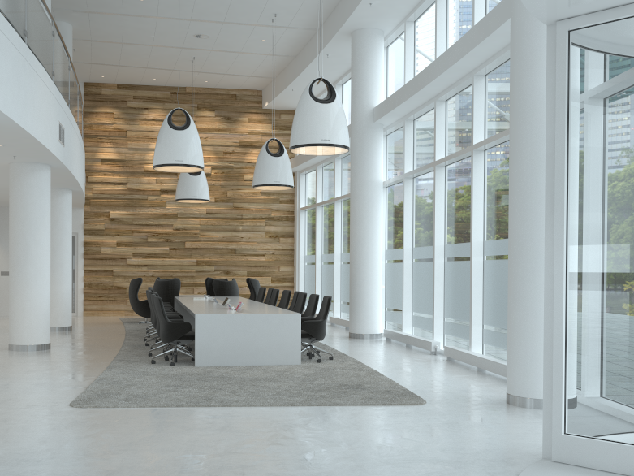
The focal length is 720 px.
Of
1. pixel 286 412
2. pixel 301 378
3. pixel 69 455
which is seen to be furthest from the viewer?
pixel 301 378

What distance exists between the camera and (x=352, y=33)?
14765 mm

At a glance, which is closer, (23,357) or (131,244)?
(23,357)

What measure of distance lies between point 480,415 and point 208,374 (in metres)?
3.75

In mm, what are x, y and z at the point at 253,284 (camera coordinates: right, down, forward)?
(-1610, 1187, 18187)

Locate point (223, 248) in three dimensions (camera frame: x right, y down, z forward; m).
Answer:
(-2.76, 0.30, 21.16)

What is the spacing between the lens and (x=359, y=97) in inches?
573

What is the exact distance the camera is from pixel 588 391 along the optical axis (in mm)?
5030

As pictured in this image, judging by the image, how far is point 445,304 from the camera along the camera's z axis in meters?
12.1

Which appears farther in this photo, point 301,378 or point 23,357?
point 23,357

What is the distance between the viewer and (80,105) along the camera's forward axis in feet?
52.1

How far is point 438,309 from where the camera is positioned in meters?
12.2

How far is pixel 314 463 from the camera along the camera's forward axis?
4.98 metres

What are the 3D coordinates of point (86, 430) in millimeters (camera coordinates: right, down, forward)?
(-1927, 1611, 5855)

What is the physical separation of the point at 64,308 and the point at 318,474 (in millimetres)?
11975

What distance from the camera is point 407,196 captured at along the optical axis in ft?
45.3

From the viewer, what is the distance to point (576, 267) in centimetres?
513

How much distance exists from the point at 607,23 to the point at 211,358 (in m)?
6.66

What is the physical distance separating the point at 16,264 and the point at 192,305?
9.77ft

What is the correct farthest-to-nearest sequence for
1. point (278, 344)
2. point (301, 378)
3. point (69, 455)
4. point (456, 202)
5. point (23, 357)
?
1. point (456, 202)
2. point (23, 357)
3. point (278, 344)
4. point (301, 378)
5. point (69, 455)

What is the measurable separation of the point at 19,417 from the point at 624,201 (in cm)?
529

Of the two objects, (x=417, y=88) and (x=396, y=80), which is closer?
(x=417, y=88)

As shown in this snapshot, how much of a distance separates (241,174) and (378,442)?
16.4 m
